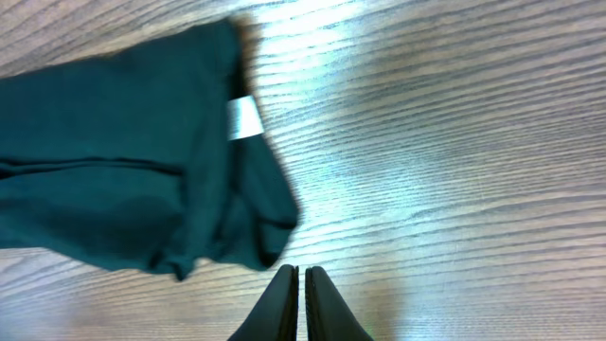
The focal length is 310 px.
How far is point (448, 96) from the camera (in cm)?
17.8
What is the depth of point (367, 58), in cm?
17.6
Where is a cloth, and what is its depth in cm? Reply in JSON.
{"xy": [135, 193], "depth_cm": 24.5}
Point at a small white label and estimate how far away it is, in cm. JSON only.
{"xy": [244, 118], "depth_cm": 20.6}
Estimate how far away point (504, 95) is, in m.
0.172
